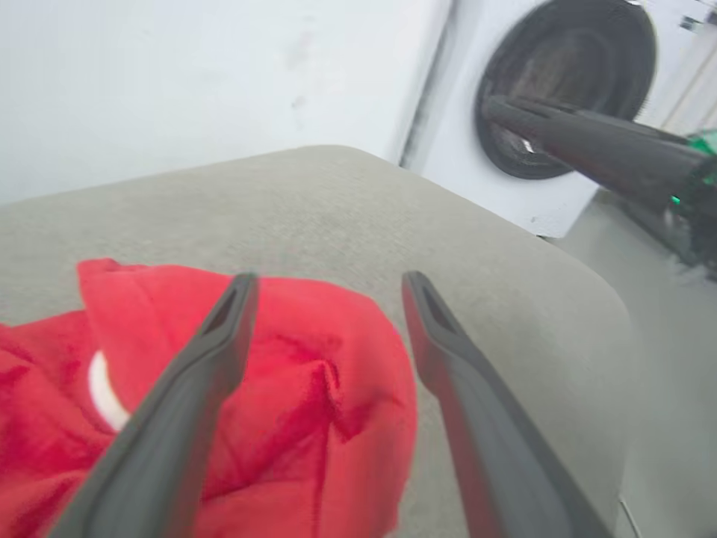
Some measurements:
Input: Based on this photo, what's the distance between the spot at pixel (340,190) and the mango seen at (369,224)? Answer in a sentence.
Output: No mango in view, so I can't say.
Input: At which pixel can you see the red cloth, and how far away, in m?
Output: (307,374), 0.140 metres
